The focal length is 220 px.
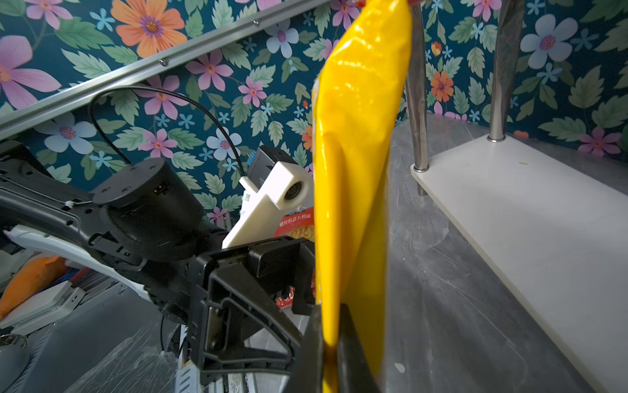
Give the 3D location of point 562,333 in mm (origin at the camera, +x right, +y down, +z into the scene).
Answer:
(231, 135, 217)

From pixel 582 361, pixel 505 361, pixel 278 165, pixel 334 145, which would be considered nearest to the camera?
pixel 334 145

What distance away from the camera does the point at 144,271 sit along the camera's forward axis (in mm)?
212

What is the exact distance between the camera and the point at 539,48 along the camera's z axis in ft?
1.464

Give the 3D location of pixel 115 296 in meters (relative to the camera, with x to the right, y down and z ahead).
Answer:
(-0.541, 0.253, 0.556)

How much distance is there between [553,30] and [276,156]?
58.9cm

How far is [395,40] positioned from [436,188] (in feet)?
1.235

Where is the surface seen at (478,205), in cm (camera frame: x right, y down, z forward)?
(23.7, 2.5, 35.0)

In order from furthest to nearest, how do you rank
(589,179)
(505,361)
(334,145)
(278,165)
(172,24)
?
1. (172,24)
2. (589,179)
3. (505,361)
4. (278,165)
5. (334,145)

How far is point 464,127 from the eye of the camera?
62.3 cm

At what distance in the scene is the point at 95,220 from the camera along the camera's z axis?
22.7 centimetres

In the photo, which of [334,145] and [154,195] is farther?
[154,195]

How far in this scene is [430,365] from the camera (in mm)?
281

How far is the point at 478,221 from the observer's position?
0.331 m

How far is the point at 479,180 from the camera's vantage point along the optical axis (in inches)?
15.22

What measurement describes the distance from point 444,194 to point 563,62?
350 millimetres

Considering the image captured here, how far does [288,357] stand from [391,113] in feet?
0.428

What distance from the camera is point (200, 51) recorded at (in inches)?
18.46

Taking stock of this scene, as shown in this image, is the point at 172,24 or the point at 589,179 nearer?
the point at 589,179

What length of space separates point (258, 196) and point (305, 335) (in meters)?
0.122

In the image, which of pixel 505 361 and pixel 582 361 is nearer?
pixel 582 361

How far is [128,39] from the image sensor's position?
43.7 centimetres

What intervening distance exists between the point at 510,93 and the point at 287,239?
1.483 ft
